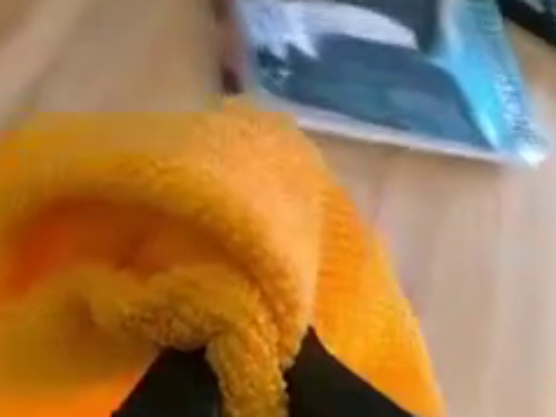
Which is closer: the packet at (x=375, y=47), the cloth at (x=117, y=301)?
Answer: The cloth.
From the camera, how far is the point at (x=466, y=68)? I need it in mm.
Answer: Approx. 545mm.
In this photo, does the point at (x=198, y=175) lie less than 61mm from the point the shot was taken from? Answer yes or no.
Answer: No.
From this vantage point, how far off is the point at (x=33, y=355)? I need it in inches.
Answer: Approx. 4.2in.
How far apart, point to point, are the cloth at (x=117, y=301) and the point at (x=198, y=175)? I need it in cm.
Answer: Approx. 1.9cm.
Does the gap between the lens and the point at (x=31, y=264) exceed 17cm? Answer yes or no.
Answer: No.
